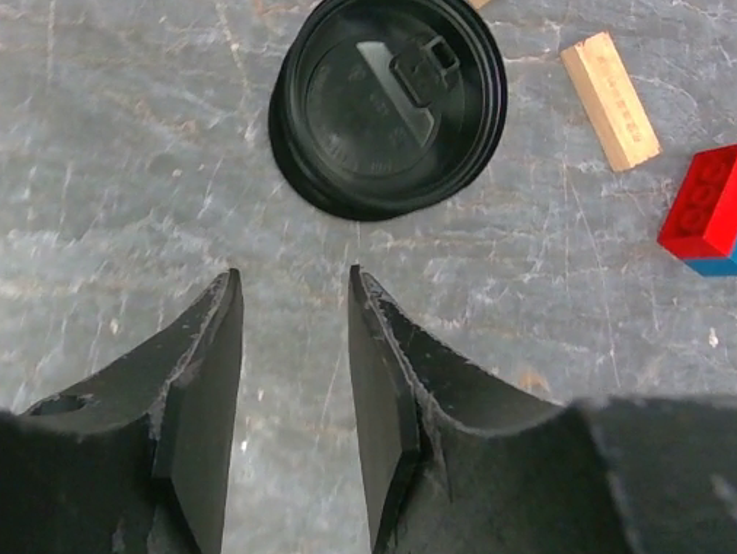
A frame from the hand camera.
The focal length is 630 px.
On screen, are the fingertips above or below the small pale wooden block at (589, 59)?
below

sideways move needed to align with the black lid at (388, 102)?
right 37 millimetres

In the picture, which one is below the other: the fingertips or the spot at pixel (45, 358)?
the spot at pixel (45, 358)

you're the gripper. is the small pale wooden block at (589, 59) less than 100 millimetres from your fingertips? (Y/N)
N

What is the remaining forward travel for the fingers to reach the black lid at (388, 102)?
about 117 millimetres

